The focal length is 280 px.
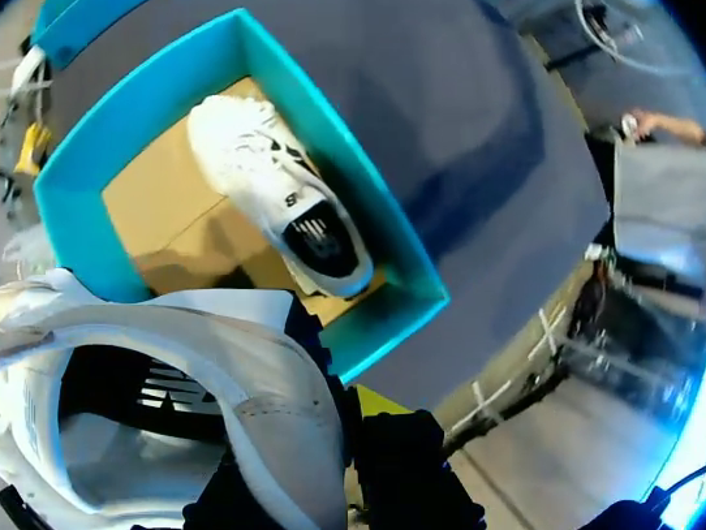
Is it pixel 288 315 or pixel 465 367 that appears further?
pixel 465 367

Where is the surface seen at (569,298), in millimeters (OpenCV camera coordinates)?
(1538, 208, 1491)

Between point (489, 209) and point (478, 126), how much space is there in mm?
143

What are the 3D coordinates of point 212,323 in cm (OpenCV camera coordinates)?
(-4.9, 2.0, 8.6)

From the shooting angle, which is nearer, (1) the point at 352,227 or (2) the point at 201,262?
(1) the point at 352,227

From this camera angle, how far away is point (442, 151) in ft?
1.24

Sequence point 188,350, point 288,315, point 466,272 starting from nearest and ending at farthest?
point 188,350, point 288,315, point 466,272

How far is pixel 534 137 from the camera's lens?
0.42m

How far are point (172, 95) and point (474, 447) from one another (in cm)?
182.7

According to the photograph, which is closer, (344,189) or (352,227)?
(352,227)

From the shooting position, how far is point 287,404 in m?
0.07

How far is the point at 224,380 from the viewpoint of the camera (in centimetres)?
6.9

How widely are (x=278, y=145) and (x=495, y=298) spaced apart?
394 millimetres

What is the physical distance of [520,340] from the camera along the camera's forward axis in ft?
4.58

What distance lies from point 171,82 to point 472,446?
1.84 metres

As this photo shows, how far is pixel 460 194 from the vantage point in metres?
0.39

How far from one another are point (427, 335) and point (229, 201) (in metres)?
0.33

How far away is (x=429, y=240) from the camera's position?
38.1 centimetres

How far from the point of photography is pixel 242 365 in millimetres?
75

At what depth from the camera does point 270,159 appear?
0.24m

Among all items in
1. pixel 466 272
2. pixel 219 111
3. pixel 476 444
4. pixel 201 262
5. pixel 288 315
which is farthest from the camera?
pixel 476 444

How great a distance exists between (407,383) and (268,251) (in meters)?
0.28

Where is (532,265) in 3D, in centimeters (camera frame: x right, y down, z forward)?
(33.1, -0.5, 43.1)
